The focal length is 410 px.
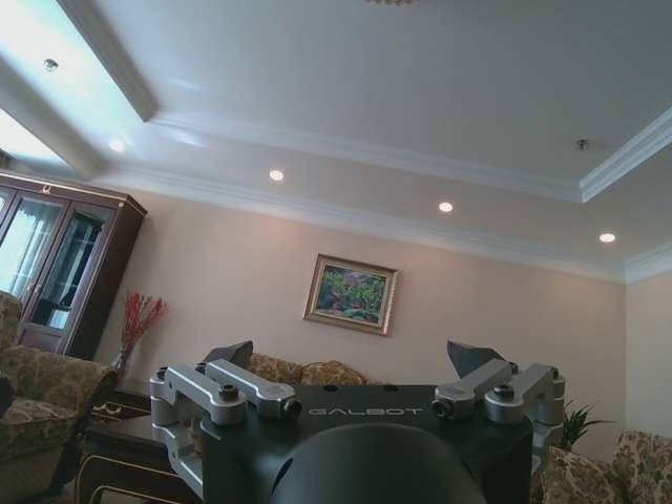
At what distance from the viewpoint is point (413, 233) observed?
383.6cm

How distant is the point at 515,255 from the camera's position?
377.7 centimetres

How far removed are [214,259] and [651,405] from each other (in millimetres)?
3768

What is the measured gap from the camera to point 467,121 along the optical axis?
2525mm

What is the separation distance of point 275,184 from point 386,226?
1.10 meters

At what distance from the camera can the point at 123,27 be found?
235.1 cm

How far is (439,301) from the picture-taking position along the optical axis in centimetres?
365.3

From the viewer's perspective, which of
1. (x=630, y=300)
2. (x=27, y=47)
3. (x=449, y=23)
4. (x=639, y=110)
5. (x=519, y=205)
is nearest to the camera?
(x=449, y=23)

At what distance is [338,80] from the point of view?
7.912 feet

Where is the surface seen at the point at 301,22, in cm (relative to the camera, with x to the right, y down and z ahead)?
(-15.0, -117.3, 206.4)

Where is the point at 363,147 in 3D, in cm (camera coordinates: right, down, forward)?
(23.8, -78.1, 301.1)

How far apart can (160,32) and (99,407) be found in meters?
2.35

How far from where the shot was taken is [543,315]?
3.62 m

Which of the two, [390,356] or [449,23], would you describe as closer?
[449,23]

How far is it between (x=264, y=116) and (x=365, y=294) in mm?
1726

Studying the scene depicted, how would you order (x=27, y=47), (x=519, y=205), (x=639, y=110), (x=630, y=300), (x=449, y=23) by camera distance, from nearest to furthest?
(x=449, y=23), (x=639, y=110), (x=27, y=47), (x=519, y=205), (x=630, y=300)

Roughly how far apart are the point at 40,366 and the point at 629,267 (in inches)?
179.17

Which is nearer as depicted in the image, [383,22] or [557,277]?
[383,22]

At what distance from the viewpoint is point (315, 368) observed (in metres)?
3.28

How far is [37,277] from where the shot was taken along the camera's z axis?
329.4cm

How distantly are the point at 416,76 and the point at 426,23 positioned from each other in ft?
1.15

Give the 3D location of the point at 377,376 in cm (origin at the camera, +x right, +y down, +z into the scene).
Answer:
(37.2, 99.0, 330.6)

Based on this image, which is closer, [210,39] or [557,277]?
[210,39]
